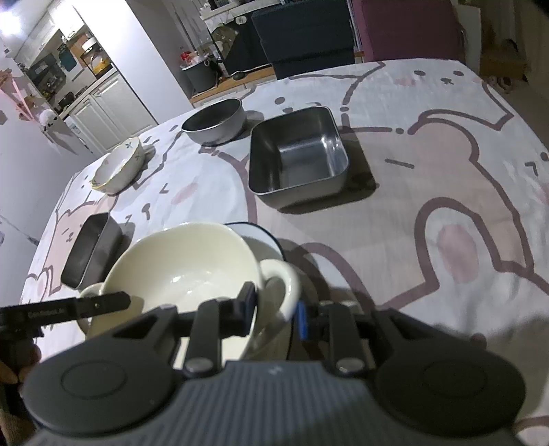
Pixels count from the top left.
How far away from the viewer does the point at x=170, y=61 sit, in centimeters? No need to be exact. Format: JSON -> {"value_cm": 164}
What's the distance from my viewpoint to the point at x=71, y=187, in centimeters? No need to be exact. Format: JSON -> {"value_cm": 64}
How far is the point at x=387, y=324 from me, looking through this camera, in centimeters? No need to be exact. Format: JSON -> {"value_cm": 8}
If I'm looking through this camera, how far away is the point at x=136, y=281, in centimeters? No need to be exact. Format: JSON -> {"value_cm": 21}
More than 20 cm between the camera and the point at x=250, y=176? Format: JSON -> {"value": true}
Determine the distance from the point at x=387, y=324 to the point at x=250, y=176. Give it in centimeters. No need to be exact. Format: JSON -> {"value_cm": 22}
